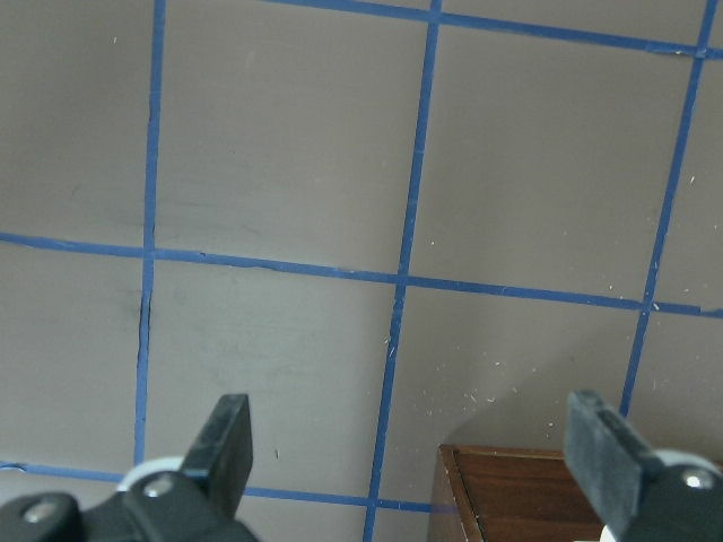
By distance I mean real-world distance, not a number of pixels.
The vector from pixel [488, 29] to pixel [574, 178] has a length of 6.1 inches.
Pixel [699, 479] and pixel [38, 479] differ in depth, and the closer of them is pixel [699, 479].
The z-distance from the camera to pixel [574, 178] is 19.2 inches.
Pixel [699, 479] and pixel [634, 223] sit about 17.8 inches from each other.
